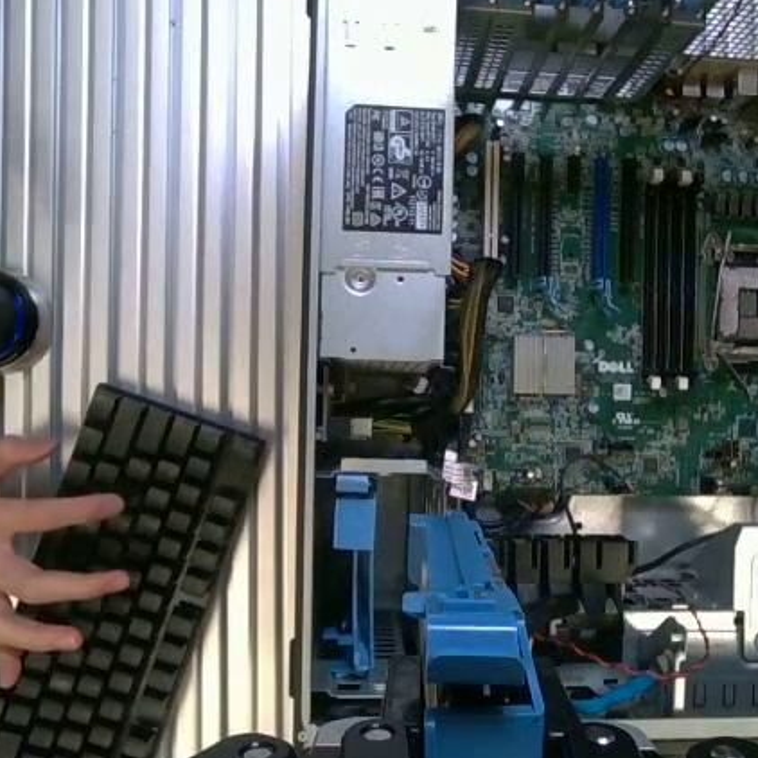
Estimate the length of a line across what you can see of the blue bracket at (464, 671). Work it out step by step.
Actual size ~ 1.7 cm
Opposite edges: (424, 677), (531, 663)
Size in the image = sqrt((531 - 424)**2 + (677 - 663)**2) = 108 px
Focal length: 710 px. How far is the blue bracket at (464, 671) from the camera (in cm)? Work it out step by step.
Distance = focal length * actual size / size in the image = 710 * 1.7 / 108 = 11.2 cm
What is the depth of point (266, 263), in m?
0.51
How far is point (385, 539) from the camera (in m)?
0.49
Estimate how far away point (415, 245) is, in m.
0.36
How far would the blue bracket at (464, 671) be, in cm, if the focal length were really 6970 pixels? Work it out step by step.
Distance = focal length * actual size / size in the image = 6970 * 1.7 / 108 = 109.7 cm
